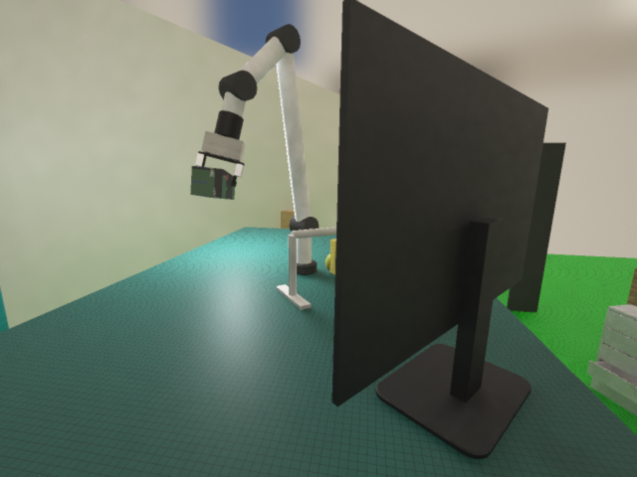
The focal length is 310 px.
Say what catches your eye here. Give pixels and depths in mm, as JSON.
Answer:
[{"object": "box", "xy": [212, 183], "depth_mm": 720}, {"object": "monitor", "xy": [425, 230], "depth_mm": 351}]

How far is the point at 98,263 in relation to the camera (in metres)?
2.41

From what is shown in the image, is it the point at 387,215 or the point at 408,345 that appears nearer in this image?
the point at 387,215

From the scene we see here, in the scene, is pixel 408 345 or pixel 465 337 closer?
pixel 408 345

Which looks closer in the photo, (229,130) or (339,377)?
(339,377)

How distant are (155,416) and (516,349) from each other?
653 millimetres

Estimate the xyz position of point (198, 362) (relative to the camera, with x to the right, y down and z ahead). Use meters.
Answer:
(-0.218, 0.226, 0.569)

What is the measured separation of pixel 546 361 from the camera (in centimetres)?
58.7

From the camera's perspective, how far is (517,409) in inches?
17.84

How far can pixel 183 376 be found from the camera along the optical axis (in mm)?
530

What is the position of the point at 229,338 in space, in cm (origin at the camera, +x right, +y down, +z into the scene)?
(-18.6, 20.9, 65.2)

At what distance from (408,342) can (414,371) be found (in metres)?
0.21

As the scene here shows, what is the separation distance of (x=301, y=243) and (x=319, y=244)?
1.485ft

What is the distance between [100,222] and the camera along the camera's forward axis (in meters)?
2.38

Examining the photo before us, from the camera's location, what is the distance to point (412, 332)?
37.0 centimetres

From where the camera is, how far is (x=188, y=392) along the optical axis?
19.38 inches

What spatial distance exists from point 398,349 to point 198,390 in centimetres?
33.6

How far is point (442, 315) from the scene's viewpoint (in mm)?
419
